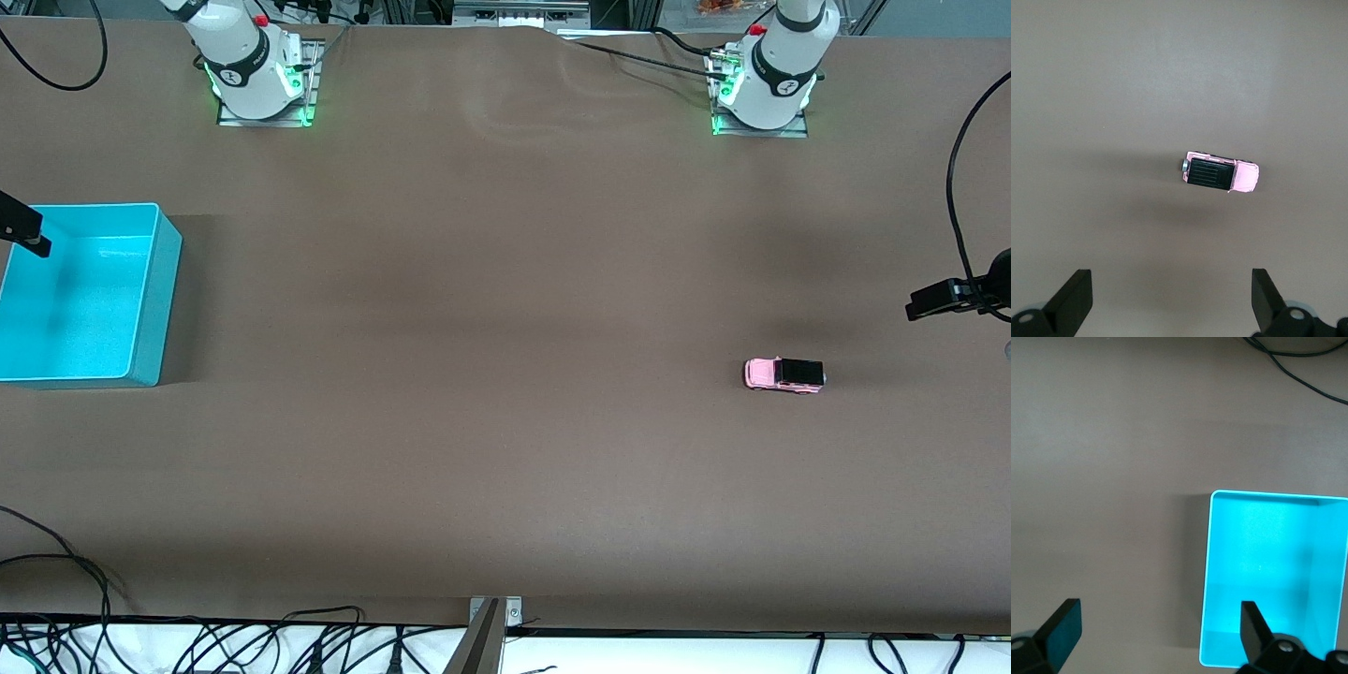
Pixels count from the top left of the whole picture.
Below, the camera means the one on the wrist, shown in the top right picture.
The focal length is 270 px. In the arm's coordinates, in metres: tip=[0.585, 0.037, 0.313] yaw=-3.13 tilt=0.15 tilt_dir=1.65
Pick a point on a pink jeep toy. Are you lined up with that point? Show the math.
Pink jeep toy: pixel (1219, 173)
Spot straight below the gripper: (1180, 168)
Offset right in the picture ≈ 0.060 m
Offset up in the picture ≈ -0.005 m
Picture right, in the arm's axes = (cos(yaw), sin(yaw)) = (cos(-3.13), sin(-3.13)) = (-1.000, -0.012)
Picture up, in the arm's axes = (-sin(yaw), cos(yaw)) = (0.012, -1.000)
Move = offset right × picture right + offset up × picture up = 0.060 × (-1.000, -0.012) + (-0.005) × (0.012, -1.000) = (-0.060, 0.004) m
New position = tip + move = (0.585, 0.037) + (-0.060, 0.004) = (0.525, 0.041) m
Length of the move = √((-0.060)² + 0.004²) = 0.060 m
Lined up (within 0.02 m)? 0.060 ≥ 0.02, so no
